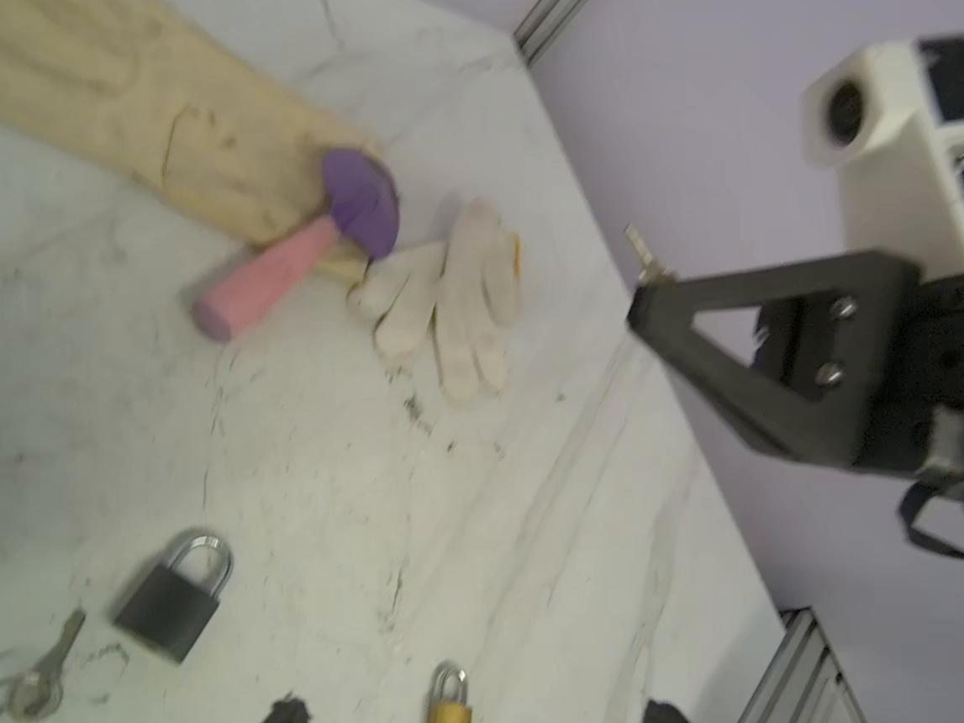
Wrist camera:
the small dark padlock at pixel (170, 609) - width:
0.03 m.
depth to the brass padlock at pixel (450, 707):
0.31 m.
